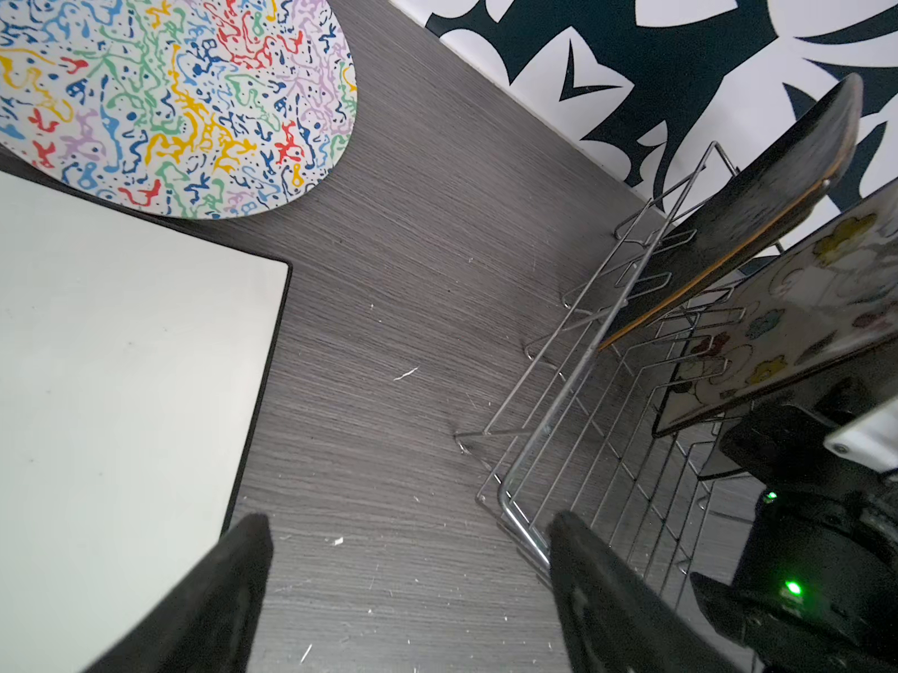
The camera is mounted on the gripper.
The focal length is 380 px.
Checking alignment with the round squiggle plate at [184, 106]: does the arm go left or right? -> left
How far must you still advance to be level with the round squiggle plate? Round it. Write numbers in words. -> twenty-three centimetres
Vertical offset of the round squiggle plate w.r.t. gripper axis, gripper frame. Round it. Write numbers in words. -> ten centimetres up
